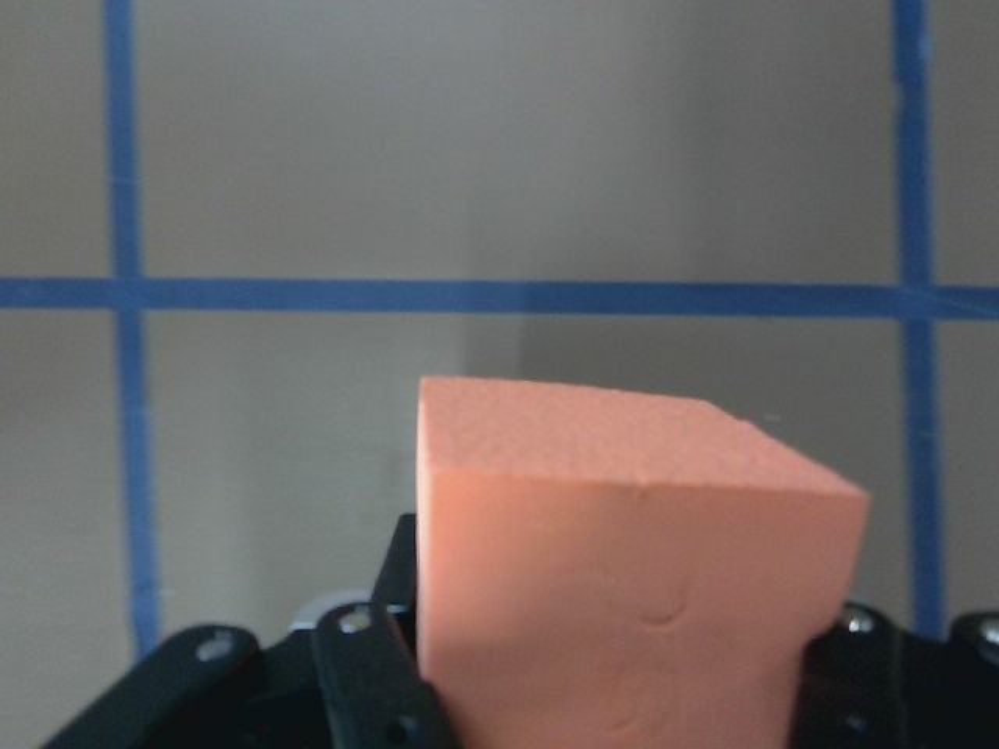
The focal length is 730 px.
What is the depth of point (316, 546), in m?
0.229
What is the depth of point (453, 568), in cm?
9.3
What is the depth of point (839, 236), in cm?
21.7
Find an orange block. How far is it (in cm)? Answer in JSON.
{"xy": [636, 560], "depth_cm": 9.1}
